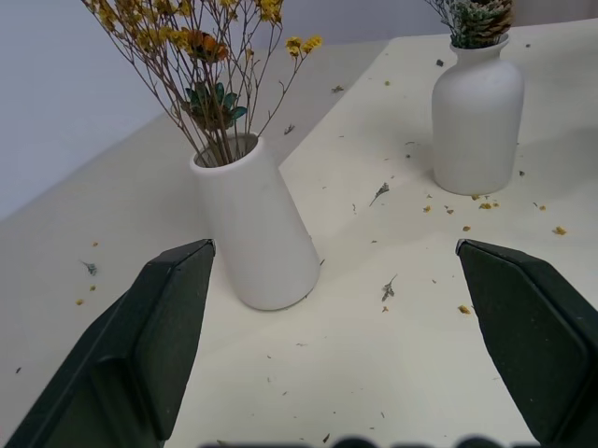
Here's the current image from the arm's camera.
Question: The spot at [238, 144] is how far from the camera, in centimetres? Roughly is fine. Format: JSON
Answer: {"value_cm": 27}

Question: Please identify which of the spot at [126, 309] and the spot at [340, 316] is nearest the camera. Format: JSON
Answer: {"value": "spot at [126, 309]"}

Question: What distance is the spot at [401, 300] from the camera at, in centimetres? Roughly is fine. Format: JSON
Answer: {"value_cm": 29}

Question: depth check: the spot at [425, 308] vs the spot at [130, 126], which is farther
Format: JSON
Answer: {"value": "spot at [130, 126]"}

